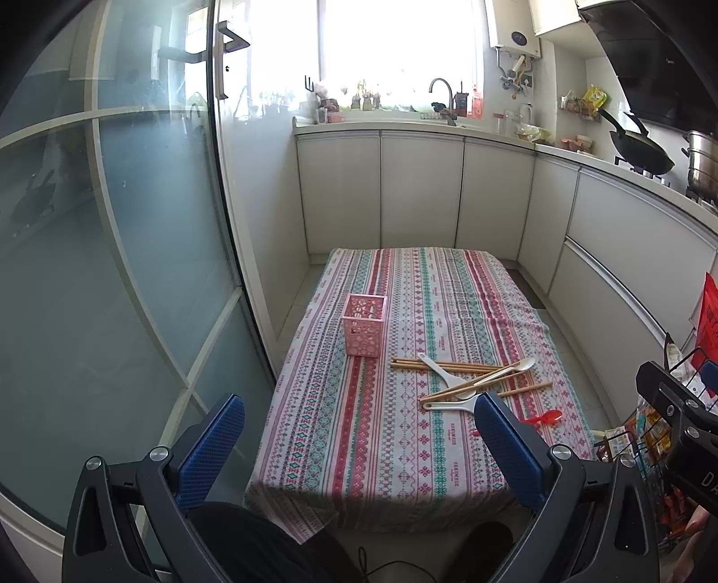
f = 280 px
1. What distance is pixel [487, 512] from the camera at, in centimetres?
37.3 cm
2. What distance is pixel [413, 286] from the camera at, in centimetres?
76.0 cm
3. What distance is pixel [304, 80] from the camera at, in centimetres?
108.7 cm
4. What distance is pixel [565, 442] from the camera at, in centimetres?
35.5 cm
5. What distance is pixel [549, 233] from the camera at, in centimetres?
104.8 cm
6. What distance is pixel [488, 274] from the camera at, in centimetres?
81.3 cm
